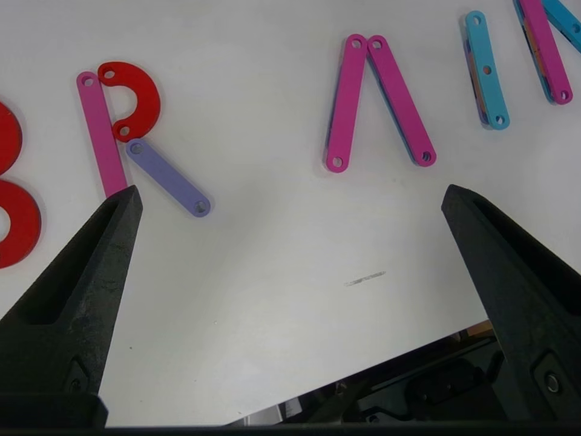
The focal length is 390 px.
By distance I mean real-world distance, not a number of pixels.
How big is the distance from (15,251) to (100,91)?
145 mm

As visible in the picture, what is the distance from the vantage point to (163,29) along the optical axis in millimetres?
337

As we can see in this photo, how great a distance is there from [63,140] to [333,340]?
0.283m

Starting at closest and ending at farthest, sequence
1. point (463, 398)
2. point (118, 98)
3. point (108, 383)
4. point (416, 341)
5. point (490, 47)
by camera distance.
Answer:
point (108, 383) → point (118, 98) → point (416, 341) → point (490, 47) → point (463, 398)

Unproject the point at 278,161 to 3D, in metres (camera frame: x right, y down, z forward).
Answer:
(-0.012, -0.050, 0.346)

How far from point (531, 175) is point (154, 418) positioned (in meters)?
0.412

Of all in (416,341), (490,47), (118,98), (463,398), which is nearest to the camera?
(118,98)

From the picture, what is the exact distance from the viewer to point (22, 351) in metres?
0.068

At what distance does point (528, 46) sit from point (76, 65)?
43.9 centimetres

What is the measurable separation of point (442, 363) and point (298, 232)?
0.254 meters

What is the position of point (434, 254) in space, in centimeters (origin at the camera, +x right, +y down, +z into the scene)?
(13.2, 3.4, 36.8)

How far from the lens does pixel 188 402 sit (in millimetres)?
311

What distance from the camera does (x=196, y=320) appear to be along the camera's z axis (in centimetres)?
31.8

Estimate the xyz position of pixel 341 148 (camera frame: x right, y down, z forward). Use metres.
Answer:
(0.044, -0.061, 0.347)

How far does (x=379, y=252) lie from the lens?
1.171 ft

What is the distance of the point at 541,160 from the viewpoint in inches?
15.83

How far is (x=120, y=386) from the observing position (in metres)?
0.301

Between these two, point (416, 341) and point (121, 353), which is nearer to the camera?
point (121, 353)

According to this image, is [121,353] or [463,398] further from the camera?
[463,398]

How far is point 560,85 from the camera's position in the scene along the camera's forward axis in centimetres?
40.4

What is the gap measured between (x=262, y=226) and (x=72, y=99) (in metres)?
0.193

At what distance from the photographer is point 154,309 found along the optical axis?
31.2 centimetres
